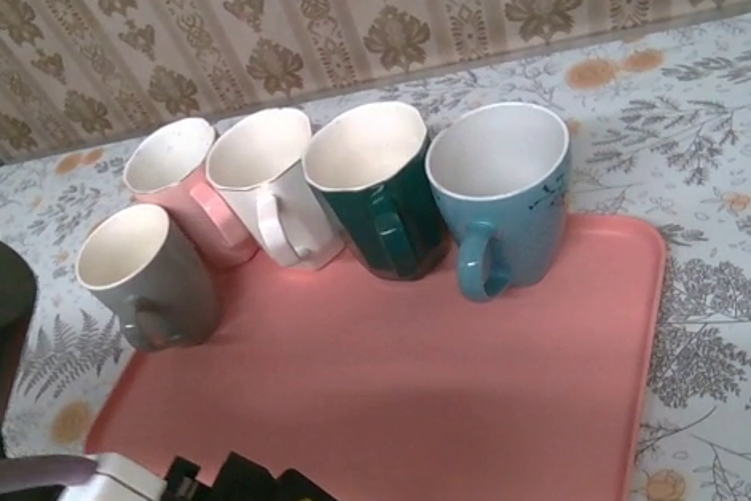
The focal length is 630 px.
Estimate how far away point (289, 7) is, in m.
0.63
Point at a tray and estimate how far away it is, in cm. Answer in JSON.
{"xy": [442, 418], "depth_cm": 39.3}
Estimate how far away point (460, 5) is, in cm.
58.6
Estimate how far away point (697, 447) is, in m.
0.33
